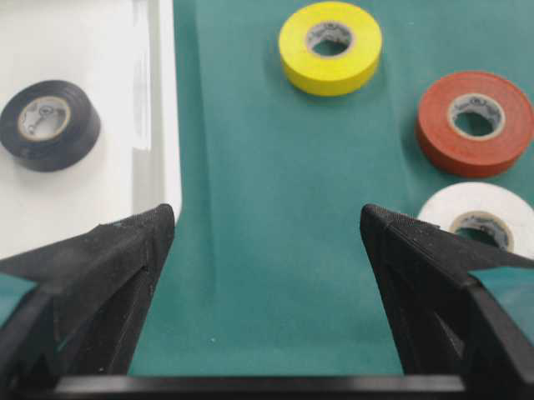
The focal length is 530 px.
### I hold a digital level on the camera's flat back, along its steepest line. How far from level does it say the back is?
26 deg.

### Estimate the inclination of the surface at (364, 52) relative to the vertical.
89 deg.

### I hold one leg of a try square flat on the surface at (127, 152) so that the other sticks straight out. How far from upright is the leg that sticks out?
1 deg.

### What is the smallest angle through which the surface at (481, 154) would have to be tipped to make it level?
1 deg.

